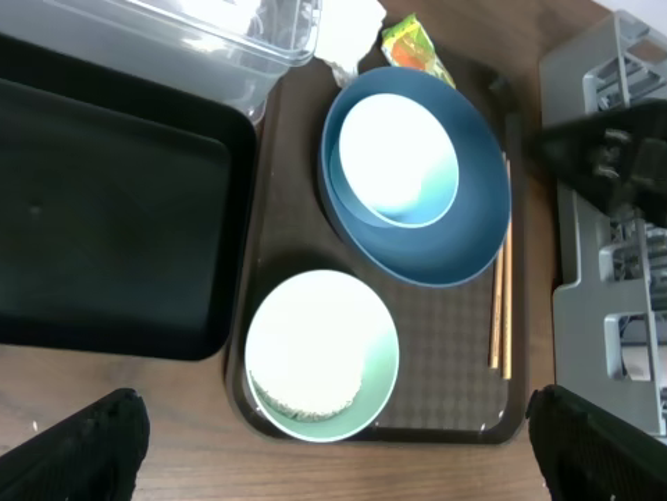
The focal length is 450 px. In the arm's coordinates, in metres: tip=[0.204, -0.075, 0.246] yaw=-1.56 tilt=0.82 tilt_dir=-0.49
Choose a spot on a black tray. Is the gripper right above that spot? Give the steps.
Black tray: pixel (71, 173)
Spot straight below the gripper: (167, 375)
Gap right in the image ≈ -0.077 m
Gap up in the image ≈ 0.136 m
Image right, in the arm's axes = (cos(yaw), sin(yaw)) = (cos(-1.56), sin(-1.56)) = (0.011, -1.000)
Image up, in the arm's axes = (-sin(yaw), cos(yaw)) = (1.000, 0.011)
Move = gap right × image right + gap up × image up = -0.077 × (0.011, -1.000) + 0.136 × (1.000, 0.011) = (0.135, 0.078) m
Goal = tip + move = (0.204, -0.075) + (0.135, 0.078) = (0.339, 0.003) m
Distance to move = √(0.135² + 0.078²) = 0.156 m
Lined up (within 0.02 m)? 0.156 ≥ 0.02, so no
